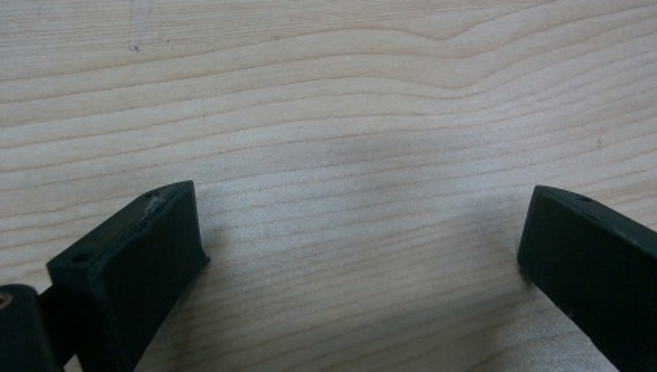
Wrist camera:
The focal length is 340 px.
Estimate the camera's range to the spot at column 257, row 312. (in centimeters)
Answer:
8.9
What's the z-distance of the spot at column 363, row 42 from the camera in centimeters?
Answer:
13.0
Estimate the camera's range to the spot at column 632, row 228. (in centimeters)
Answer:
6.3
